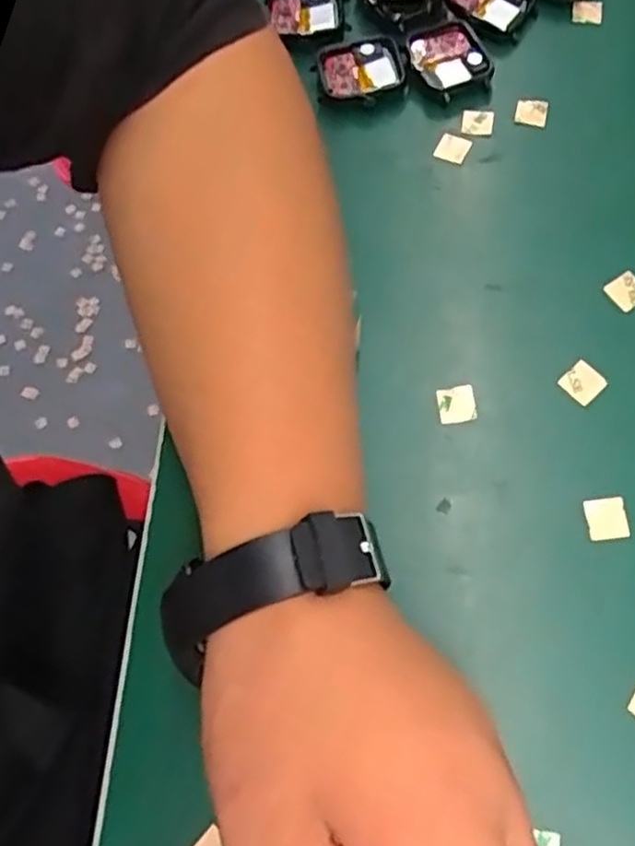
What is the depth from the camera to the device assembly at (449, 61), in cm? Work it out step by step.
Edge pixels: (413, 72), (484, 49)
Real size across the line of sight: about 3.9 cm
Size in the image = sqrt((484 - 413)^2 + (72 - 49)^2) = 75 px
Focal length: about 720 px
Distance from the camera = focal length * real size / size in the image = 720 * 3.9 / 75 = 37.4 cm
